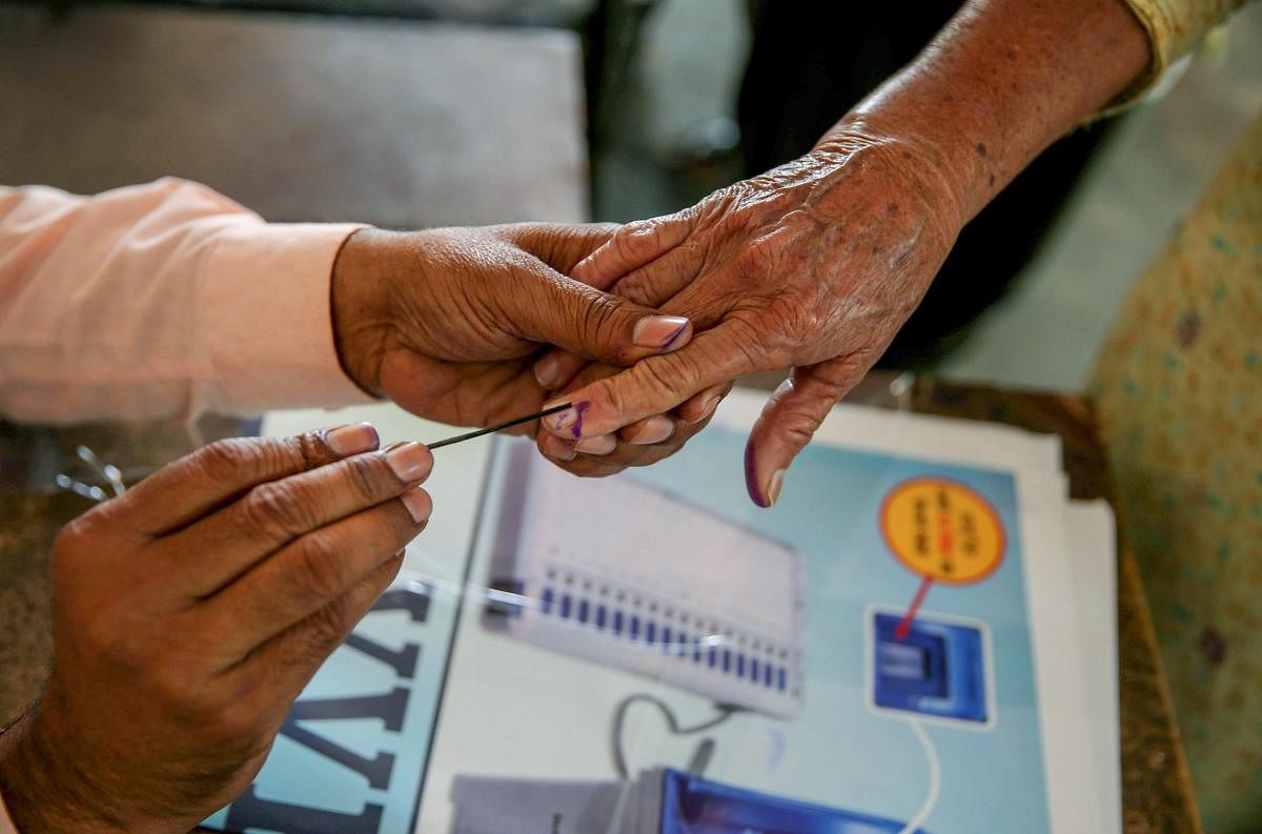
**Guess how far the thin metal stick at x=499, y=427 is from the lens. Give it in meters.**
0.593 m, roughly.

